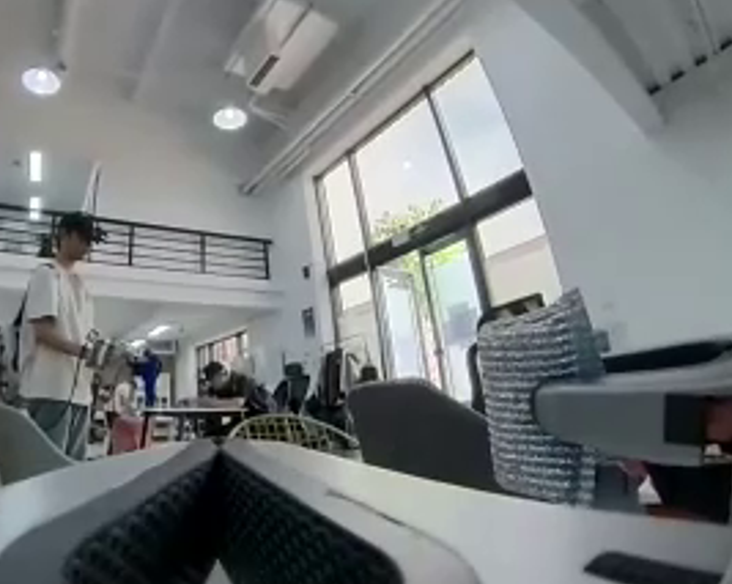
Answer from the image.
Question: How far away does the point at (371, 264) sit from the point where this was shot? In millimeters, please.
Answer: 5723 millimeters

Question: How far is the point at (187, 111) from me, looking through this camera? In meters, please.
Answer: 5.806 meters

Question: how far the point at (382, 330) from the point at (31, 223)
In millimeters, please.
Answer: 5043 millimeters

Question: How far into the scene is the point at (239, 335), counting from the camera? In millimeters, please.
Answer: 7236 millimeters

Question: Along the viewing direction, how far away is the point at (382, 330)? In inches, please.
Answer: 219.7 inches

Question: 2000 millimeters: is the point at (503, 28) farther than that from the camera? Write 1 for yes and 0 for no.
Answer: 1

